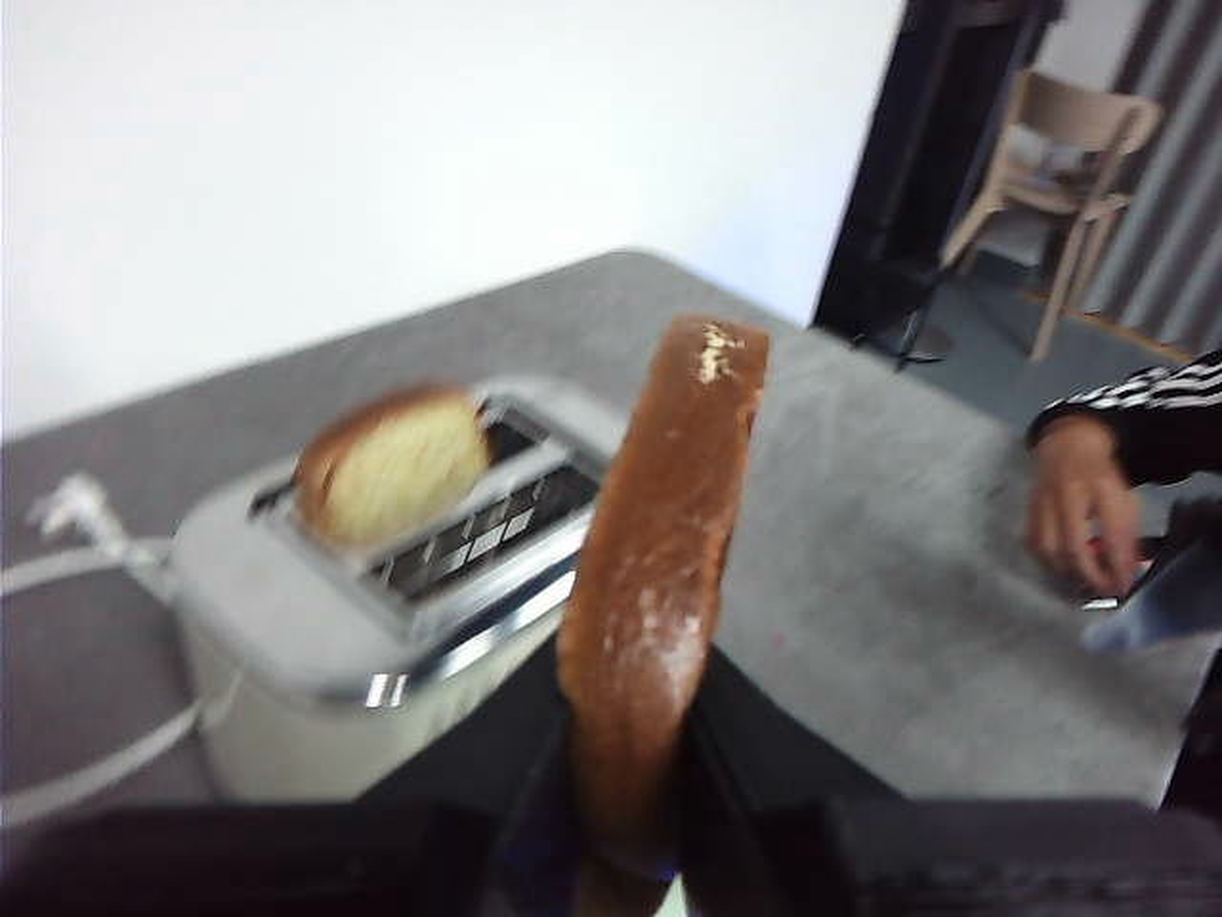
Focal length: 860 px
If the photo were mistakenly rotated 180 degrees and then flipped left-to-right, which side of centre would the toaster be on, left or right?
left
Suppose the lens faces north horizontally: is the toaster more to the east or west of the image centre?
west
